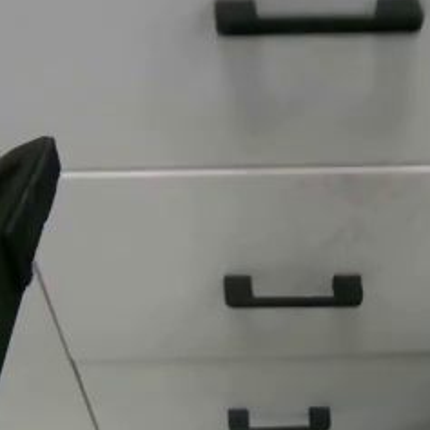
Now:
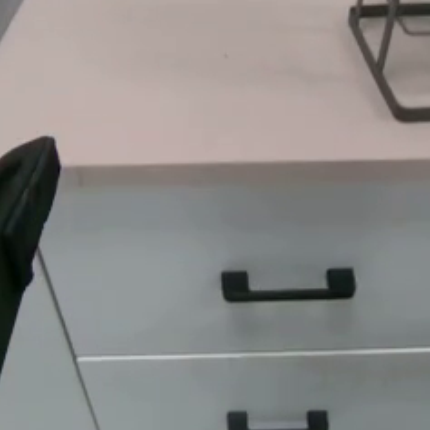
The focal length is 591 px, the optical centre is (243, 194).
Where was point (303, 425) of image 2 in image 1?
[327, 287]
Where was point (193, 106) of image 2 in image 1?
out of view
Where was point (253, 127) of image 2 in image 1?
out of view
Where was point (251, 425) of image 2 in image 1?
[256, 288]
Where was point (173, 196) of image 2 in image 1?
out of view
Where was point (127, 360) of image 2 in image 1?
[82, 160]
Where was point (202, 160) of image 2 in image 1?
out of view
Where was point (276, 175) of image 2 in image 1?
out of view
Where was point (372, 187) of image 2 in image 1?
out of view
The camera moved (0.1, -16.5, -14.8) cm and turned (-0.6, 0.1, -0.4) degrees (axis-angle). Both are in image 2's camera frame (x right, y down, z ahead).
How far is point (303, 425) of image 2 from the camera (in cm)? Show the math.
Same point in image 1: (327, 287)
Lens distortion: small
With the camera's turn undone = (327, 287) rotated by (0.6, -0.1, 0.4) degrees = (325, 281)
Shift in y = 281 − 425 = -144 px
Pixels from centre = 281 − 194 = 87 px
Depth = (focal length × move down − pixels from centre × move ahead) ÷ shift = (591 × (-16.5) − 87 × (-14.8)) ÷ (-144) = (-9751.5 − (-1287.6)) ÷ (-144) = -8463.9 ÷ (-144) = 58.8 cm
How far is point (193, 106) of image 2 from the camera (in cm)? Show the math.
Same point in image 1: out of view, so can't triangulate
Depth ≈ 38.4 cm
